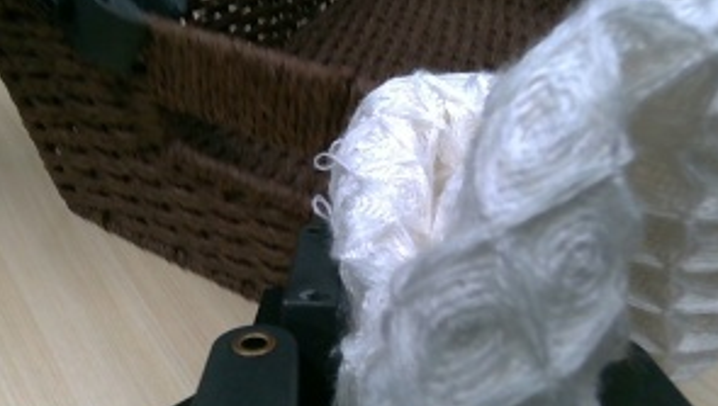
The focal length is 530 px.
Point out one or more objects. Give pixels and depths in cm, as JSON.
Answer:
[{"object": "basket", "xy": [232, 122], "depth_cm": 15.9}, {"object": "cloth", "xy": [561, 258], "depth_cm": 5.6}]

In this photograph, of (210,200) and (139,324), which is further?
(139,324)

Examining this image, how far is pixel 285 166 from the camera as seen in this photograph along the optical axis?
28.4 cm

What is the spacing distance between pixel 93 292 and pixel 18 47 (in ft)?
0.343

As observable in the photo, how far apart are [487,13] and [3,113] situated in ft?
1.155

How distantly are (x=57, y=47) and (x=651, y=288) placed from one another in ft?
0.632

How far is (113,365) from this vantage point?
20.6 centimetres

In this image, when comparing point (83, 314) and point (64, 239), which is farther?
point (64, 239)

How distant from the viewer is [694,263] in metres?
0.073

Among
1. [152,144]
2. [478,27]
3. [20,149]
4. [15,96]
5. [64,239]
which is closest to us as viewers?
[152,144]

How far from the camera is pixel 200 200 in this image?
0.654 feet

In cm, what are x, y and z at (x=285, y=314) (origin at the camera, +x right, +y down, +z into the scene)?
(-1.2, 1.8, 8.4)

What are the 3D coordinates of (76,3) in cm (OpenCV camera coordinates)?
(-7.8, -5.5, 14.5)

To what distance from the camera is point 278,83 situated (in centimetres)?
14.3

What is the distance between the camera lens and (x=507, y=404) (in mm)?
57

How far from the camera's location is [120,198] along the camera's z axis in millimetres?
229

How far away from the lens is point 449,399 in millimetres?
57

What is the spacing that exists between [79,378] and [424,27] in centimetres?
33.0
